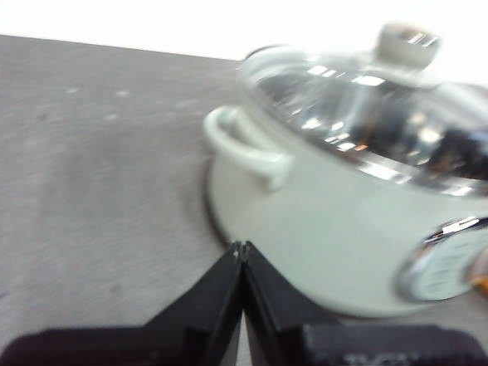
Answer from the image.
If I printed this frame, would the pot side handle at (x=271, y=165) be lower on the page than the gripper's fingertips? Nope
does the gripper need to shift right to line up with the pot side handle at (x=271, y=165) Yep
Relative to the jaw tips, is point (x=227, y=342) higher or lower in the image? Lower
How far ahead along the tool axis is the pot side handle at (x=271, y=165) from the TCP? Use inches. 4.3 in
